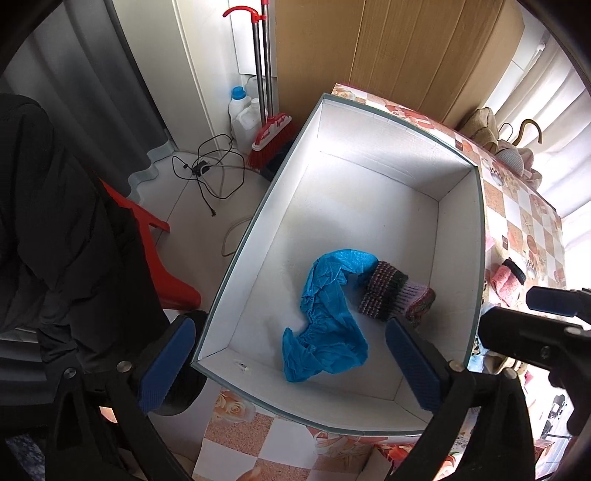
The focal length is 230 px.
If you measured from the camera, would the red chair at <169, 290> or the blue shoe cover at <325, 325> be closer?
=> blue shoe cover
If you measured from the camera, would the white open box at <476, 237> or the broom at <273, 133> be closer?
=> white open box
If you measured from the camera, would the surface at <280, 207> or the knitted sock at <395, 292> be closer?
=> knitted sock at <395, 292>
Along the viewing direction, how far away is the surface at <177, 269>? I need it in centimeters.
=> 80.7
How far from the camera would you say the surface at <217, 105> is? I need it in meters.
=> 0.748
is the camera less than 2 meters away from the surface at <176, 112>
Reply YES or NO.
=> YES
